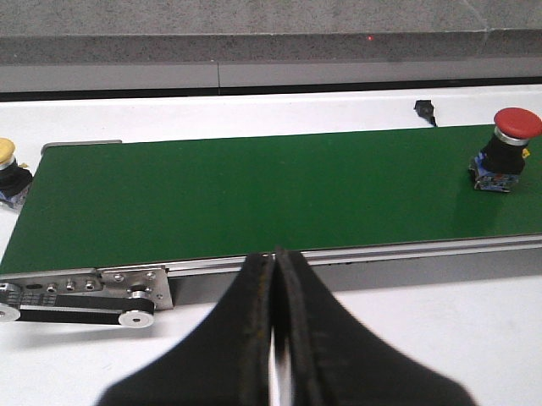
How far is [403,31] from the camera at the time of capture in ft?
1.833

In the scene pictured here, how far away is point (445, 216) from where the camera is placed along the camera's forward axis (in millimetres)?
372

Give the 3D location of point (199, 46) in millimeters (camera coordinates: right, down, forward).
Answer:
(-94, -181, 545)

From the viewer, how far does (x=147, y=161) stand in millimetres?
411

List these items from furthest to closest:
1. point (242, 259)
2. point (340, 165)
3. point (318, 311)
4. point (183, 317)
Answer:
point (340, 165)
point (183, 317)
point (242, 259)
point (318, 311)

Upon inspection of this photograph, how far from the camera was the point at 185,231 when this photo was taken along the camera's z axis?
0.353 metres

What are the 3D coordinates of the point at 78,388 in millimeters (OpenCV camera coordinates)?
(-152, 161, 330)

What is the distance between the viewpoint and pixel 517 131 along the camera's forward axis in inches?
13.89

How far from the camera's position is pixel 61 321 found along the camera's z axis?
33.2cm

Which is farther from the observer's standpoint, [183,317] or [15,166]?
[15,166]

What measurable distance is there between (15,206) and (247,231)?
0.265 meters

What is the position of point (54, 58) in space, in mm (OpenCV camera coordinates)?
(-282, -163, 544)

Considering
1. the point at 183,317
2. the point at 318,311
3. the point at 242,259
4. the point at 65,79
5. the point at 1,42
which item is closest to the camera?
the point at 318,311

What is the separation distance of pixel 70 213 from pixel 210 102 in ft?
0.938

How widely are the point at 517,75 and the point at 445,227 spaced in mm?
415

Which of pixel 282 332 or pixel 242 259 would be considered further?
pixel 242 259

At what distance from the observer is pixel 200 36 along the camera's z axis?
0.535 metres

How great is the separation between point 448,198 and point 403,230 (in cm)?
6.3

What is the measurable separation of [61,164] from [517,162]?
42.1 centimetres

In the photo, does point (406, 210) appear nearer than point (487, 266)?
Yes

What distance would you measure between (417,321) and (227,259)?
184 mm

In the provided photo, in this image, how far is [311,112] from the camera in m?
0.590

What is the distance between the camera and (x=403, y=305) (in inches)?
15.32
